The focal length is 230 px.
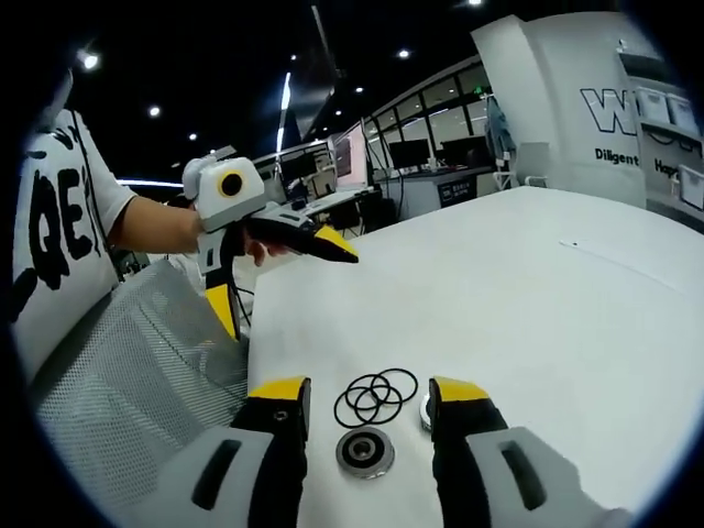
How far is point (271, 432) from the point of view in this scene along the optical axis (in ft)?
0.202

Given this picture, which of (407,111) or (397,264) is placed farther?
(407,111)

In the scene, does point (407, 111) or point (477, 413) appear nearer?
point (477, 413)

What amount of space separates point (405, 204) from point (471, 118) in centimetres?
182.9

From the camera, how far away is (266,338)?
0.318m

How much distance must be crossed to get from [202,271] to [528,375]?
31.3 cm

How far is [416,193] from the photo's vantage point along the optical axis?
7.006 feet

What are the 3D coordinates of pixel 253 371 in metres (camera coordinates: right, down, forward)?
(-0.139, 0.131, 0.256)

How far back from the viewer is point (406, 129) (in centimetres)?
368.3

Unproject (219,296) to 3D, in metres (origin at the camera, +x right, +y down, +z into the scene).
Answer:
(-0.115, 0.022, 0.162)

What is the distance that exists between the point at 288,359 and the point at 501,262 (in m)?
0.358

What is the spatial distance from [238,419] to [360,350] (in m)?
0.201

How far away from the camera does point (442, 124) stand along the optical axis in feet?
9.912

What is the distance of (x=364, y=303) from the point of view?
34.7cm

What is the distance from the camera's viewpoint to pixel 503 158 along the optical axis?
1729 millimetres

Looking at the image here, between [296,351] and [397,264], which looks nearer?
[296,351]

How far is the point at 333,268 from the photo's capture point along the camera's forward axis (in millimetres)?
496
